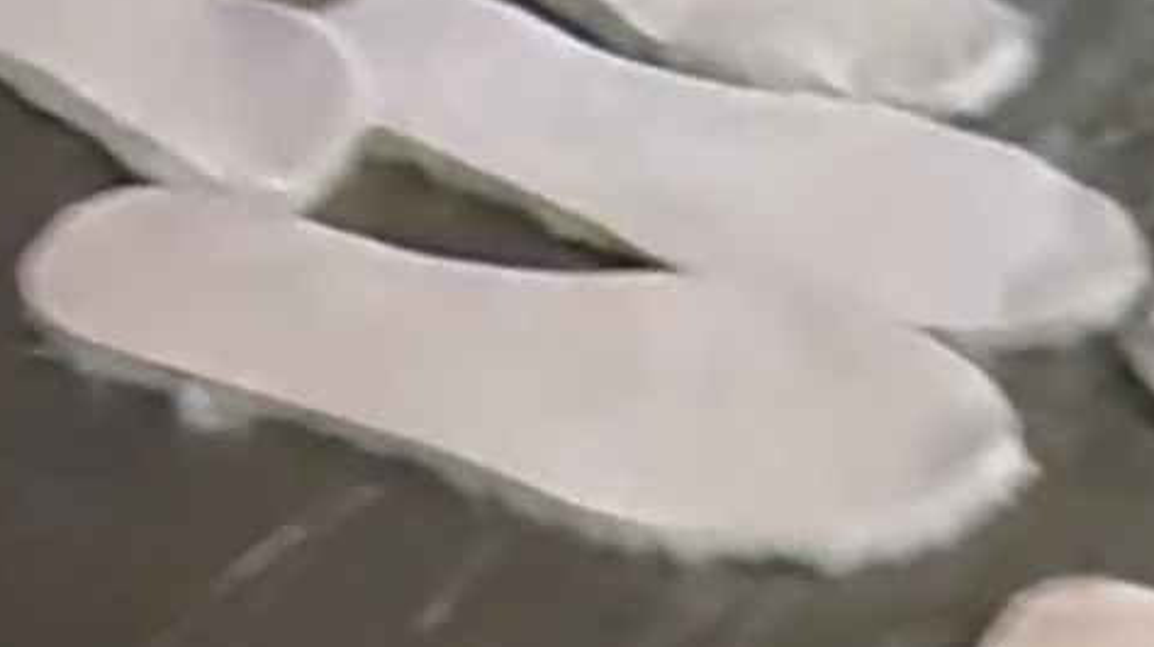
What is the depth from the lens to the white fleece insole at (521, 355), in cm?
53.4
